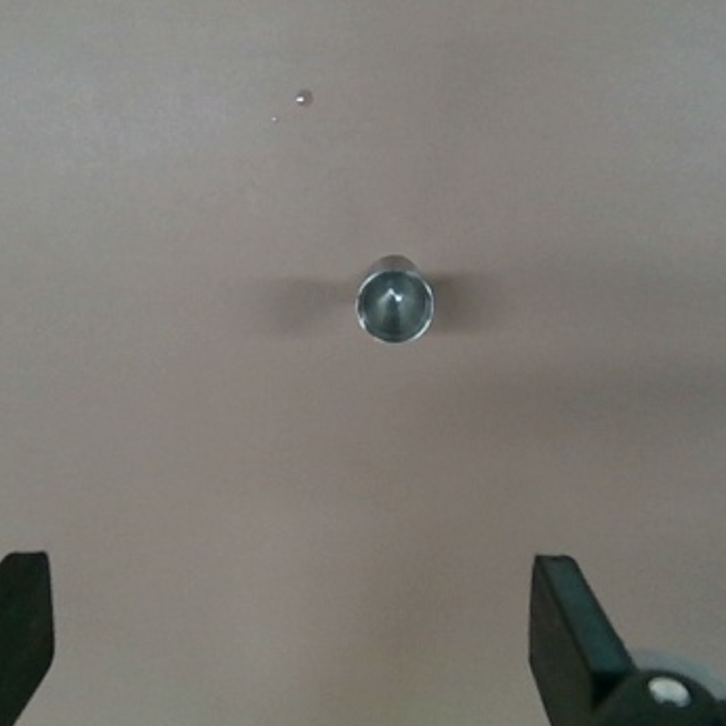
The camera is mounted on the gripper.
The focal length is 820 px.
Operator: Relative to the gripper, how far over to the left or right is the jigger at <394, 301>? I need it in centimetres. Digits only. Positive means right.
Robot: +4.2
Operator: Using the camera on my hand, how far up or down is the jigger at <394, 301> from where I point? I need it in centimetres. Digits only. Use signs: + is down.
Robot: -2.8
Operator: How far is the jigger at <394, 301> from where the picture was taken? I need it in centimetres. Digits only.
Robot: 51.0
